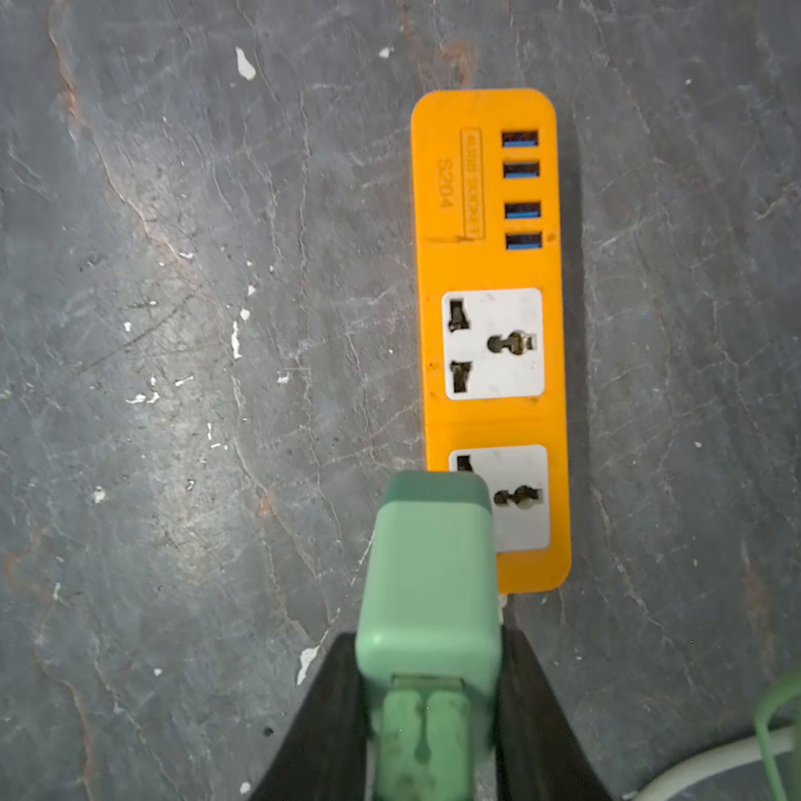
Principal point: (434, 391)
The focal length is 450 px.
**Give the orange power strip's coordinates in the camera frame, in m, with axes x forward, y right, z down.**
(0.153, 0.023, 0.008)

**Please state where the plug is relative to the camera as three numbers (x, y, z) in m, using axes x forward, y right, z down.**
(0.085, 0.002, 0.032)

